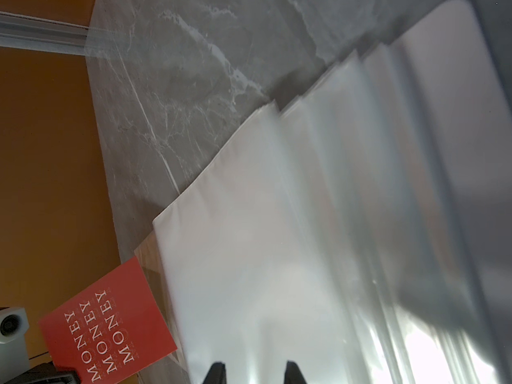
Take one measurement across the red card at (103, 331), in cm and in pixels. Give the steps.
Actual size ≈ 9.3 cm
Edge pixels: (82, 291), (128, 376)
Size in the image = sqrt((128 - 82)^2 + (376 - 291)^2) = 97 px
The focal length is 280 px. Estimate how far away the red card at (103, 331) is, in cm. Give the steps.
Depth = focal length * actual size / size in the image = 280 * 9.3 / 97 = 26.8 cm
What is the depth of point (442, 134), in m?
0.083
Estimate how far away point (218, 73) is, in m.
0.177
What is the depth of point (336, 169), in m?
0.108
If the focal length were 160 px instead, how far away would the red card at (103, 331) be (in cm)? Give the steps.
Depth = focal length * actual size / size in the image = 160 * 9.3 / 97 = 15.3 cm
